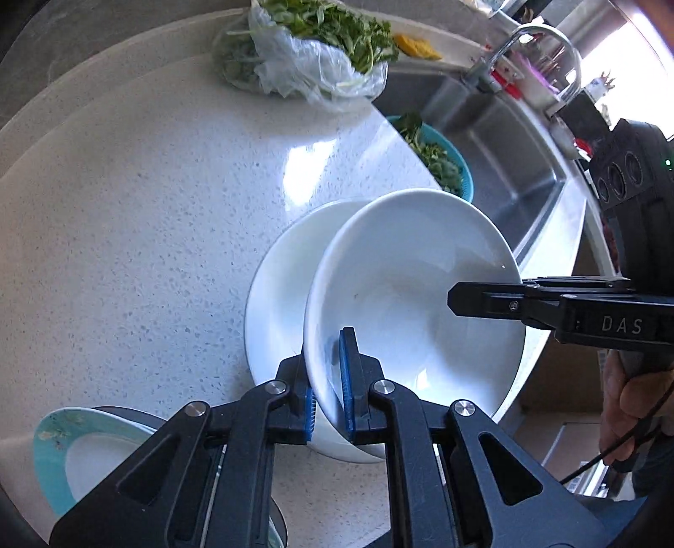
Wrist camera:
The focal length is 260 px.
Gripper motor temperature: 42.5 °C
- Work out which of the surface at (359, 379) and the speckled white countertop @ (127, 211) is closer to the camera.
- the surface at (359, 379)
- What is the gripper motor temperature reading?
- 42.5 °C
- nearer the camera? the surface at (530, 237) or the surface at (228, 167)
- the surface at (228, 167)
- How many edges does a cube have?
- 12 edges
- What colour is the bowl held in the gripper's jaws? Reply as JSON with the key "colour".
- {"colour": "white"}
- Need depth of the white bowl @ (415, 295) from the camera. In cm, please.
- 15.1 cm
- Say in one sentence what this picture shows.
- A black gripper holds a bowl tilted on its side above a kitchen counter, close to a sink.
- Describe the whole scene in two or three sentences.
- This is a kitchen with a pale speckled counter and a metal sink set into it. A black gripper is holding a white bowl in front of another white dish, and more dishes sit at the lower left. Leafy greens lie in a plastic bag on the counter and in a blue container by the sink, and a hand grips a second black device on the right.
